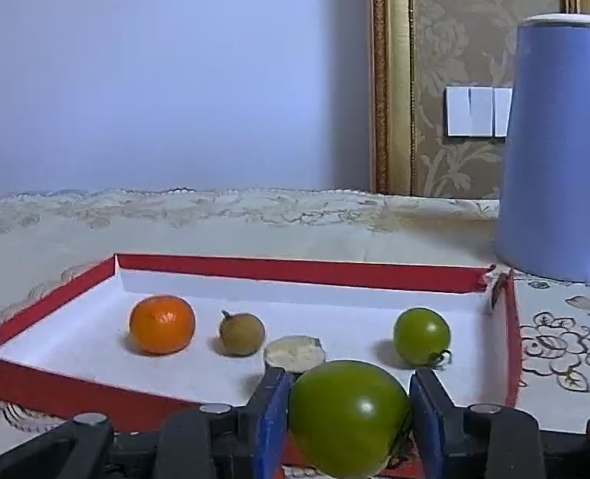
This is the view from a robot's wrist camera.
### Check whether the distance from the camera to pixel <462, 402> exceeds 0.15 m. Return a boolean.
true

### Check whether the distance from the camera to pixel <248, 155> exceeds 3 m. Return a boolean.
false

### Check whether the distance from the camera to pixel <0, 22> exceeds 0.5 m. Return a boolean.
true

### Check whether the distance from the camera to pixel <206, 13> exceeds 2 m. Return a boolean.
false

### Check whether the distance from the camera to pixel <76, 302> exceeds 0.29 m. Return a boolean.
true

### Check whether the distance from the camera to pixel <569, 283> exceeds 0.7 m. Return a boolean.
false

